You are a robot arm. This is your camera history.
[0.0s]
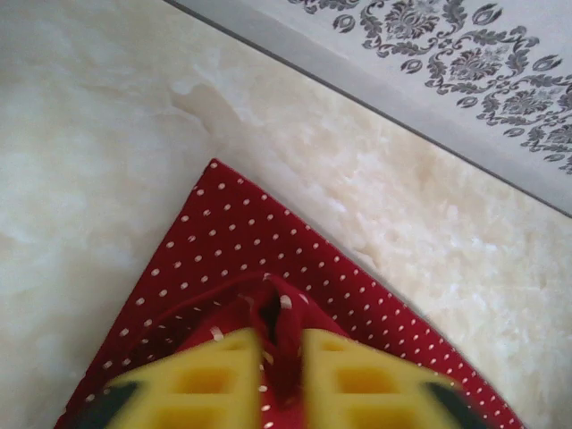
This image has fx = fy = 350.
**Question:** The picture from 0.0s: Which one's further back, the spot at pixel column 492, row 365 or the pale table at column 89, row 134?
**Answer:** The spot at pixel column 492, row 365

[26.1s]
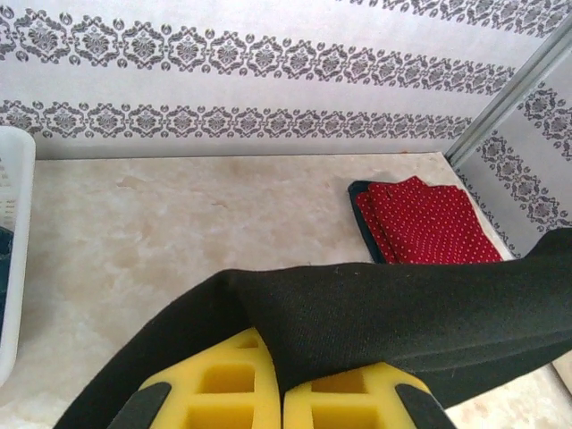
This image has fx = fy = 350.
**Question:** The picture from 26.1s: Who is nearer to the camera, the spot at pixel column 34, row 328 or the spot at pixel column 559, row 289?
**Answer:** The spot at pixel column 559, row 289

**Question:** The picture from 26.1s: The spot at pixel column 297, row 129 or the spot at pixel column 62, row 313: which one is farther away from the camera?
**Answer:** The spot at pixel column 297, row 129

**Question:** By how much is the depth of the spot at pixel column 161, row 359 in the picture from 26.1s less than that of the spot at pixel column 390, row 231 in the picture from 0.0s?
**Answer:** 172 mm

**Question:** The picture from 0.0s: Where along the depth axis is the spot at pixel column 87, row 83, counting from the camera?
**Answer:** 194 mm

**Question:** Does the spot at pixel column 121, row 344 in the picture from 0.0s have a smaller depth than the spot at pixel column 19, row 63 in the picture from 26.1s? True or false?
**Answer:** True

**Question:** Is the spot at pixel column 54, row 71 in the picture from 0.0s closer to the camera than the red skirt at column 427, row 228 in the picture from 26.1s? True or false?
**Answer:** True

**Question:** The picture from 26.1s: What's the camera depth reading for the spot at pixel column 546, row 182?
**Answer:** 731 mm

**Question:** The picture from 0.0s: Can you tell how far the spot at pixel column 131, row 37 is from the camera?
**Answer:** 207 mm

